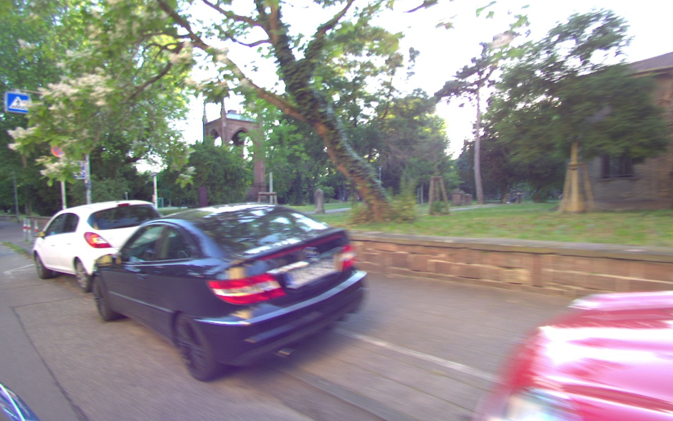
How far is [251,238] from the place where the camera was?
3.33 m

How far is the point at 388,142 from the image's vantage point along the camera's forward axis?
109ft

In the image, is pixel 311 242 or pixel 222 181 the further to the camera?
pixel 222 181

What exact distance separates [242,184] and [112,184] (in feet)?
38.5

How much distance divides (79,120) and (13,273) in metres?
3.93

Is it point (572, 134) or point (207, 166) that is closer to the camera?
point (572, 134)

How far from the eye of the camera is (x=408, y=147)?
3241 cm

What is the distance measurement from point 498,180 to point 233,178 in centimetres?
2869

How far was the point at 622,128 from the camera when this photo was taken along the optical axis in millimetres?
11466

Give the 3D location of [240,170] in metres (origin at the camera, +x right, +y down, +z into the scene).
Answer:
(-8.29, -3.30, 33.38)

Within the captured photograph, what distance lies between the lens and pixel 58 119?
28.8ft

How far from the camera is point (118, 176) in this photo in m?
25.9

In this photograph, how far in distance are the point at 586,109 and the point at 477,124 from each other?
29.3m

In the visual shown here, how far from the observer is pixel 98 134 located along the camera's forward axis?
10.3 meters

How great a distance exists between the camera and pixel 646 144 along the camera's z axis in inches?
469

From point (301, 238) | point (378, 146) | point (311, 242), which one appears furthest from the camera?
point (378, 146)

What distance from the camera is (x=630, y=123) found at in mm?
11298

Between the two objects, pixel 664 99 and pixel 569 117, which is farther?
pixel 664 99

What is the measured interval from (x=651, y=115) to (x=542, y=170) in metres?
28.4

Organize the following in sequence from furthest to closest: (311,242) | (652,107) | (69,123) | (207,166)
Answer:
(207,166)
(652,107)
(69,123)
(311,242)

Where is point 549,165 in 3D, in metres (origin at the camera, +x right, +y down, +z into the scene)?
(21.10, -4.30, 39.58)

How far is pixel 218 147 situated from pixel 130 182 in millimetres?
9402

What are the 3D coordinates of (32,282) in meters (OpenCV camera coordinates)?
(-6.42, 1.47, 8.05)
